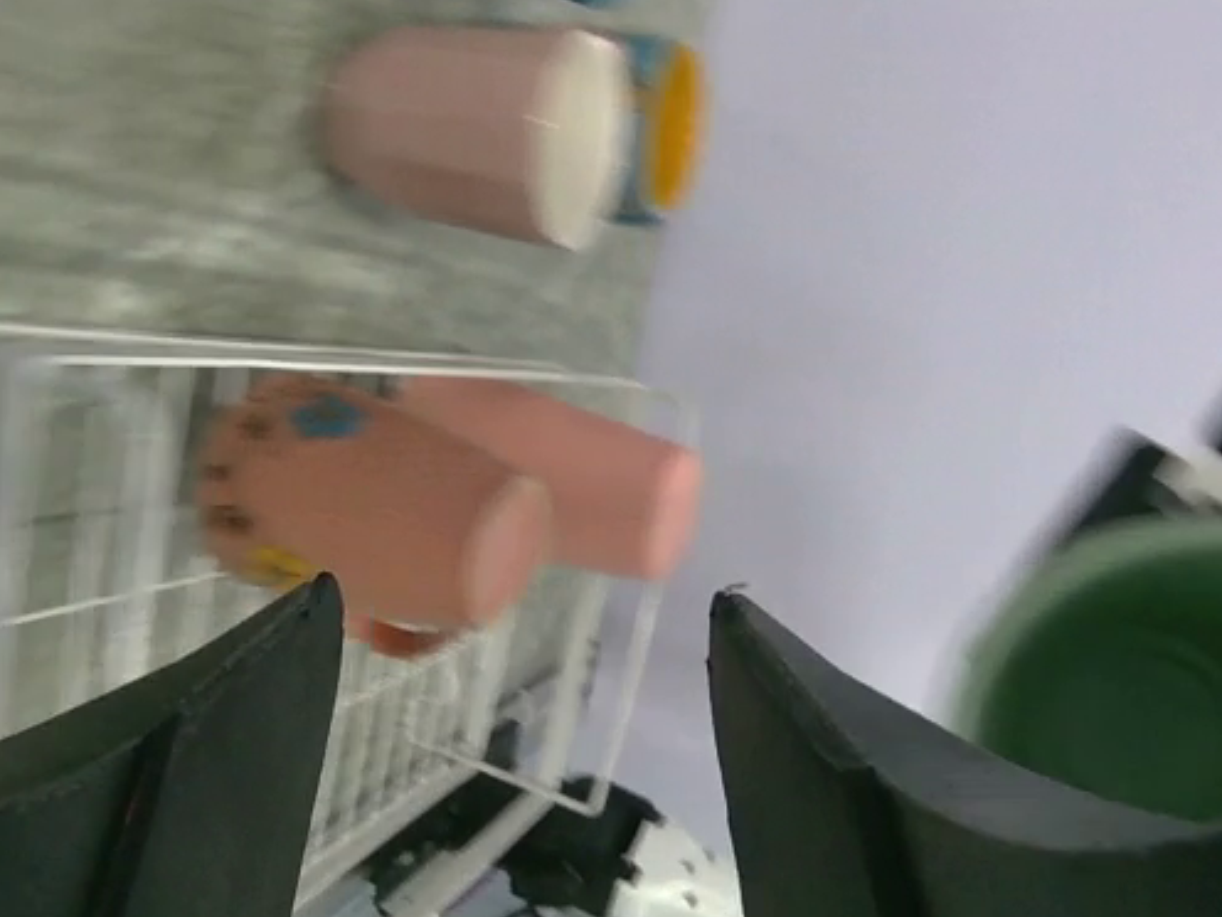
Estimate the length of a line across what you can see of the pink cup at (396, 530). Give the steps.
Actual size: about 12.1 cm
Endpoints: (209, 433), (520, 595)
Size in the image = sqrt((520 - 209)^2 + (595 - 433)^2) = 351 px
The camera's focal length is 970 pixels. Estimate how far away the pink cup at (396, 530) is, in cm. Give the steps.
Depth = focal length * actual size / size in the image = 970 * 12.1 / 351 = 33.4 cm
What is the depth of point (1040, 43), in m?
0.769
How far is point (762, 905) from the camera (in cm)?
10.9
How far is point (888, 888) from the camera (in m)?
0.068
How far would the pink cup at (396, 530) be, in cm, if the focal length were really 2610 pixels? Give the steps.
Depth = focal length * actual size / size in the image = 2610 * 12.1 / 351 = 90.0 cm
